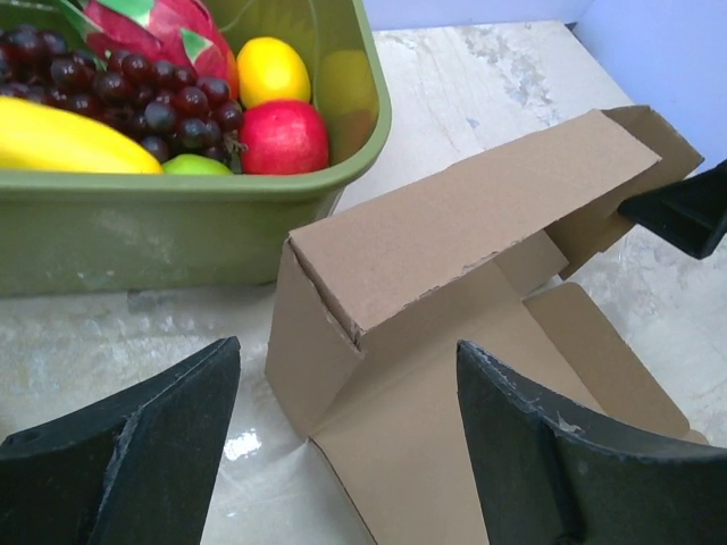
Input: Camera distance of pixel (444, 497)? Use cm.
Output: 33.8 cm
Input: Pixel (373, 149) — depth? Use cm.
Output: 25.0 cm
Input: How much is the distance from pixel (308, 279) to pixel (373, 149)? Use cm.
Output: 9.4 cm
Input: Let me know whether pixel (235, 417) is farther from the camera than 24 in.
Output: no
